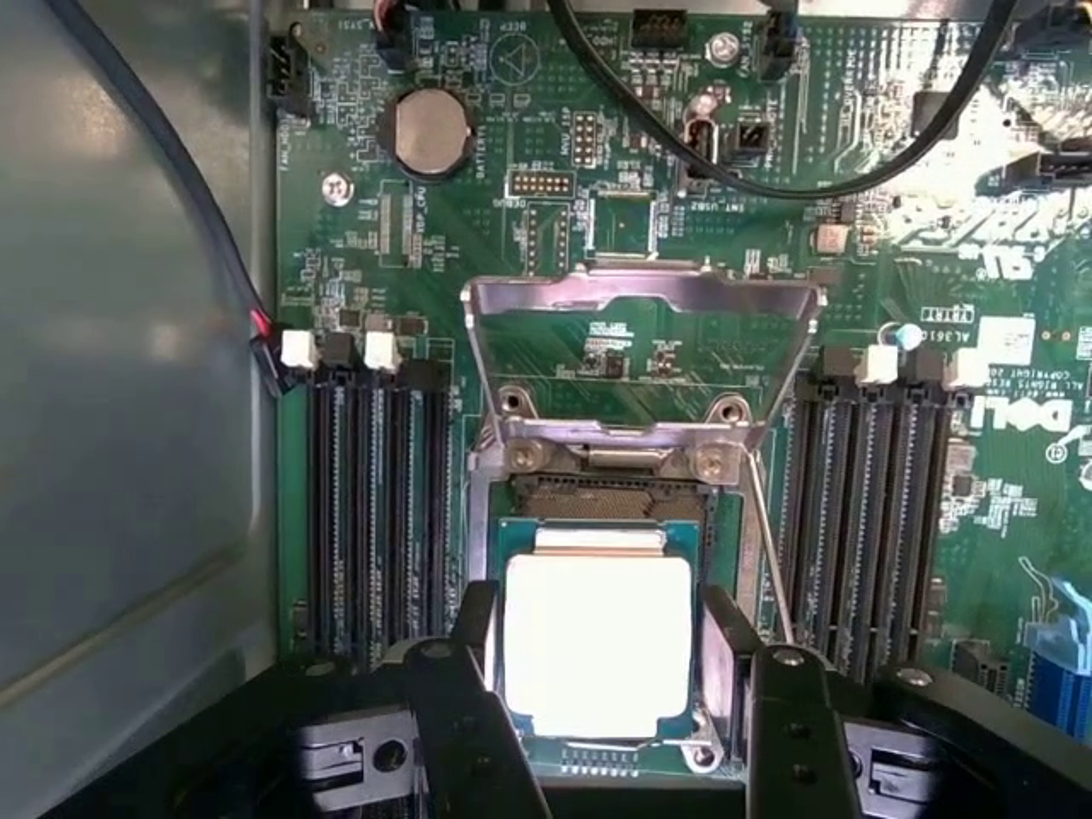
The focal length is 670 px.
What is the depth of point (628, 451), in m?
0.169
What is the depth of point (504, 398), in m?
0.177
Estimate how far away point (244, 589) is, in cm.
17.3
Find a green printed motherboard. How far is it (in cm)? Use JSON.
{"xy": [565, 156], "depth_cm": 16.8}
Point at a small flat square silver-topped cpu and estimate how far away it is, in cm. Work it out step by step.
Pixel: (598, 642)
Edges: (598, 557), (598, 737)
Apparent size = 737 − 557 = 180 px
True size ≈ 3.8 cm
Distance = focal length × true size ÷ apparent size = 670 × 3.8 ÷ 180 = 14.1 cm
